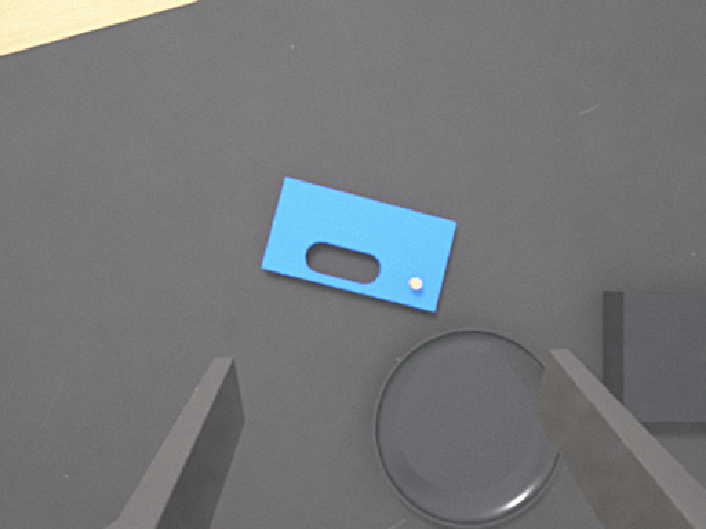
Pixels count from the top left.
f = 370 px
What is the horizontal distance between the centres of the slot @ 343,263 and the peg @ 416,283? 2.5 in
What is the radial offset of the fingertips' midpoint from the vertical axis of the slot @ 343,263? 1.8 in
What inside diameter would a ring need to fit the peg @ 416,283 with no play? 0.3 in
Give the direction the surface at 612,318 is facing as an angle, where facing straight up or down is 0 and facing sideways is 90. 90°
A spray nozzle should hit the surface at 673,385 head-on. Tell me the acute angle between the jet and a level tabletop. 90°
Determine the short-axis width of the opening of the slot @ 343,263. 1.1 in
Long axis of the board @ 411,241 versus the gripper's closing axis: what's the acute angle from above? 16°
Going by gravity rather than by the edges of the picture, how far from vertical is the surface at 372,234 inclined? 90°
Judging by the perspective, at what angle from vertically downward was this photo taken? 4°
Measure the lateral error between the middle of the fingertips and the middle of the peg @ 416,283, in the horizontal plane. 2.3 in
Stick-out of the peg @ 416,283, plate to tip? 0.3 in
